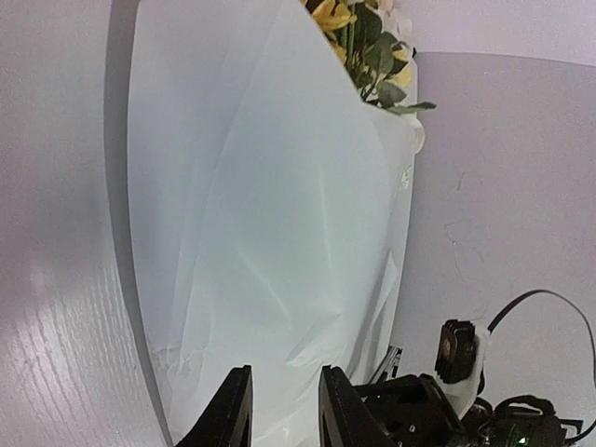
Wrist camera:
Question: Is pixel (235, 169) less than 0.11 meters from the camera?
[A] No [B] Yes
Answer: A

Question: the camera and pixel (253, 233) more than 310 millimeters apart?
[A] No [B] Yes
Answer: A

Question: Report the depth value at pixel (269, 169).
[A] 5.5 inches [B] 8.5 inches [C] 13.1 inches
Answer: B

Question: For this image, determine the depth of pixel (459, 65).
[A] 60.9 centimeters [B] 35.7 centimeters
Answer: A

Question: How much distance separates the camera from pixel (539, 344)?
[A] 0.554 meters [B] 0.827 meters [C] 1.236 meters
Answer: A

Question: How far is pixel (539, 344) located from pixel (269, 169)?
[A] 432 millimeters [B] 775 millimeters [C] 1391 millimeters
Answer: B

